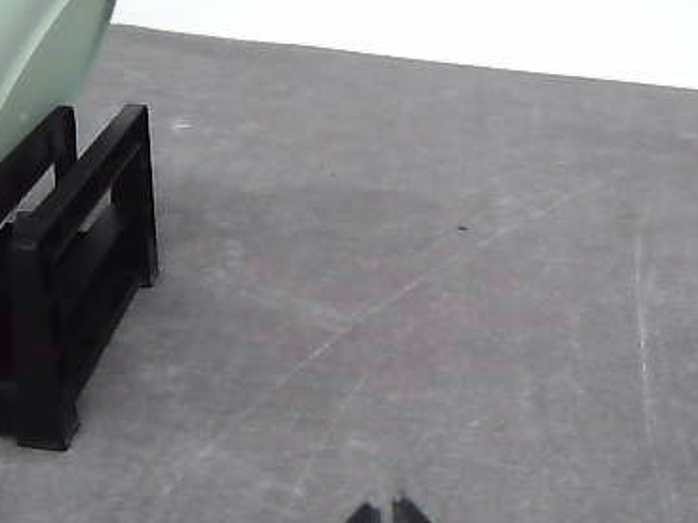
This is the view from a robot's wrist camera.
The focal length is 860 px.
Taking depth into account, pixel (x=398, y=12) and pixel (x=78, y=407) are 46.8 centimetres apart.
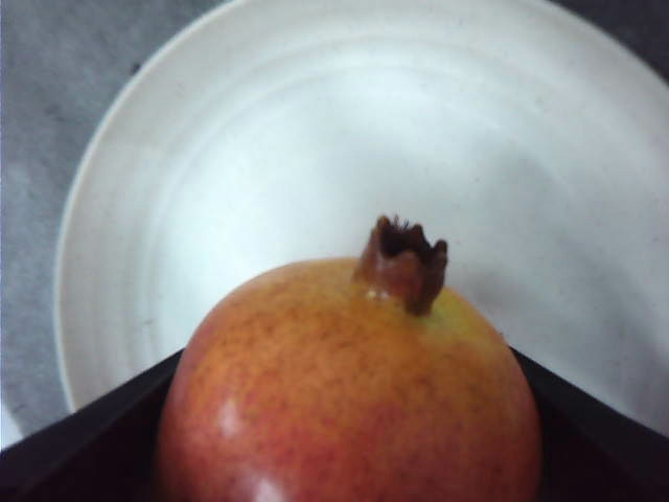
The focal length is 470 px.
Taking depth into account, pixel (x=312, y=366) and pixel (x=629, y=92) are 10.0 centimetres apart.
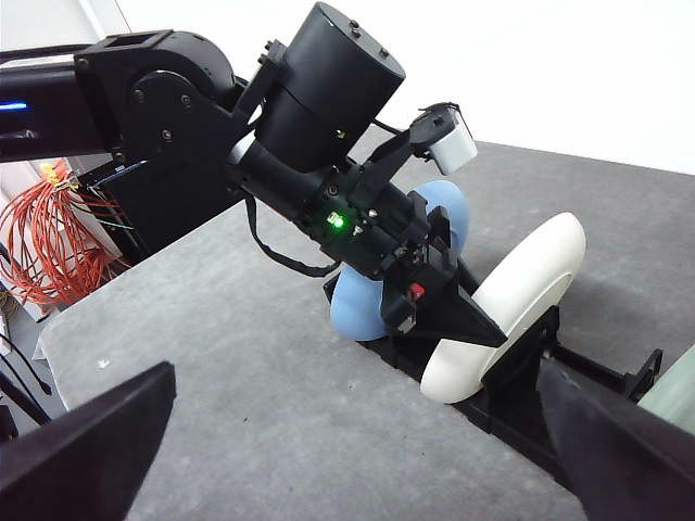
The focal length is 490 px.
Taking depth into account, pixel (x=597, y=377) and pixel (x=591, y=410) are 41.9 centimetres apart.
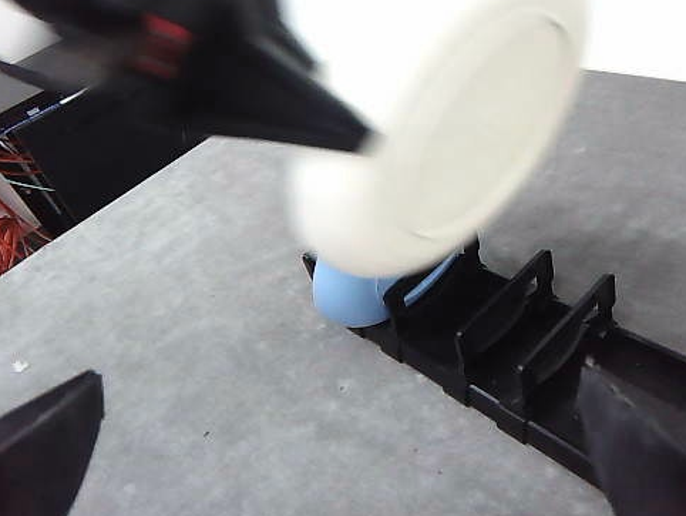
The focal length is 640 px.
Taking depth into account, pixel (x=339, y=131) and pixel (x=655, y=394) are 33.3 centimetres apart.
